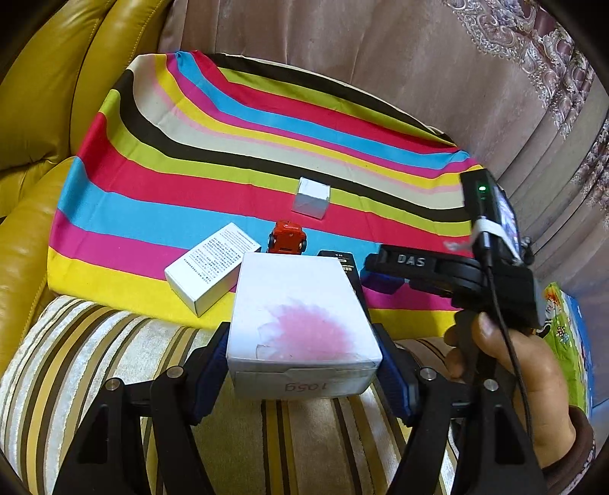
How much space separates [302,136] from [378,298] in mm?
407

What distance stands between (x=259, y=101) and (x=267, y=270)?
55.6 centimetres

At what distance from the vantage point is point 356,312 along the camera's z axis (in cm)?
11.0

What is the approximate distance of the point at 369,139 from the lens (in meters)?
0.57

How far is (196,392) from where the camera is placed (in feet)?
0.21

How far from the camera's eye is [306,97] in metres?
0.51

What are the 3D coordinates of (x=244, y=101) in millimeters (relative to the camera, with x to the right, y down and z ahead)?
(-139, -405, 475)

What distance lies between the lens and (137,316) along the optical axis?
0.16m

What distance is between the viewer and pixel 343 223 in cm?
33.4

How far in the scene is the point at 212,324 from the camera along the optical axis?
196 mm

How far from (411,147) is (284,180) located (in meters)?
0.48

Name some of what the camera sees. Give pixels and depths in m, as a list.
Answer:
- striped cushion (114, 362): 0.104 m
- white box (301, 324): 0.101 m

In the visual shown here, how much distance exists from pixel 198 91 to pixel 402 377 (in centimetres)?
57.2

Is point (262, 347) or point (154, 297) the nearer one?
point (262, 347)

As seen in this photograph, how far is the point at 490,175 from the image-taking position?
121mm

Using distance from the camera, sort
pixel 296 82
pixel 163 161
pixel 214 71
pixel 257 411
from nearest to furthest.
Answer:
pixel 257 411
pixel 163 161
pixel 214 71
pixel 296 82

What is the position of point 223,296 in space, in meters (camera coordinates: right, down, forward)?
(-0.073, 0.031, 0.214)

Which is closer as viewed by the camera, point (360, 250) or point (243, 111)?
point (360, 250)
